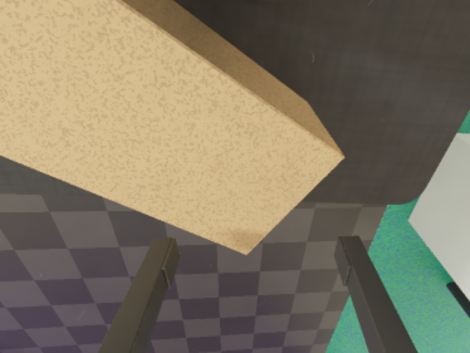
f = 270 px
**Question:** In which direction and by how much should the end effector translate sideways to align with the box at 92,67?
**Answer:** Left 51 millimeters

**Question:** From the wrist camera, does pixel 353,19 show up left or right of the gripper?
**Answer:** Right

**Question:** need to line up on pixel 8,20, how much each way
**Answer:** Left 70 millimeters / up 81 millimeters

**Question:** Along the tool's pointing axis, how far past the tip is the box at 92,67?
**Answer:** 12 millimeters

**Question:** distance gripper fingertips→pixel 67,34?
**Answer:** 96 millimeters

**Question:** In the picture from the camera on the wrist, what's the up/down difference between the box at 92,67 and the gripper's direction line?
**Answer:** Up 68 millimeters

